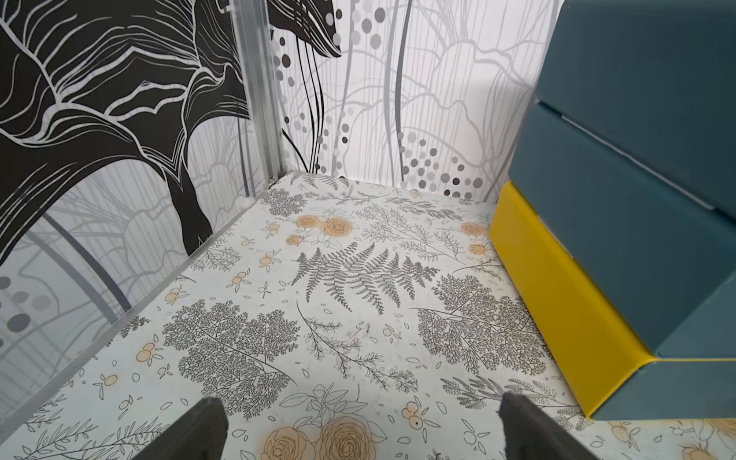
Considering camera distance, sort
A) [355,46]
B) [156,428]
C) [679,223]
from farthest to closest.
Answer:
1. [355,46]
2. [156,428]
3. [679,223]

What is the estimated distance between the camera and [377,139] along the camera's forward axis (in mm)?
478

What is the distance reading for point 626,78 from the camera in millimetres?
190

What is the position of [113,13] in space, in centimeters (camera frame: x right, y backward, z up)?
(-22.0, -25.1, 17.4)

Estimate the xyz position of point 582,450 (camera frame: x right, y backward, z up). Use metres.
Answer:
(0.049, -0.069, -0.048)

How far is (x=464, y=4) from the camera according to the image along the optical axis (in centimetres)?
37.0

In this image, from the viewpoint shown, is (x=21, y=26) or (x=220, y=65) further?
(x=220, y=65)

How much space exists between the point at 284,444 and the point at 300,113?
440 millimetres

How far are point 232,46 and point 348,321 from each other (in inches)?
14.02

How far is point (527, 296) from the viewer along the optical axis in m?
0.281

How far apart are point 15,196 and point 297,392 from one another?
256 mm

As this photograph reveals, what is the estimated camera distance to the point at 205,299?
276 mm

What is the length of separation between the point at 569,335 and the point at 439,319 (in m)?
0.097

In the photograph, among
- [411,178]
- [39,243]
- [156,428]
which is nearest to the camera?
[156,428]

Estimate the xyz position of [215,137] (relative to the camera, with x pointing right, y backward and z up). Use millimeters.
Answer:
(-200, -384, 113)

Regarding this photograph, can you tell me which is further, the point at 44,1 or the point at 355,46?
the point at 355,46

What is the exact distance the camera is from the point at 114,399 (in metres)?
0.203

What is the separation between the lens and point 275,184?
45.0 centimetres

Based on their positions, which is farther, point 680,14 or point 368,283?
point 368,283

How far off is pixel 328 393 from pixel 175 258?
0.267 m

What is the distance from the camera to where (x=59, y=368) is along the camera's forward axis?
10.23 inches

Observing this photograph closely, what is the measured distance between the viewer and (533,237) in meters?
0.272

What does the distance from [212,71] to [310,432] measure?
38.3cm
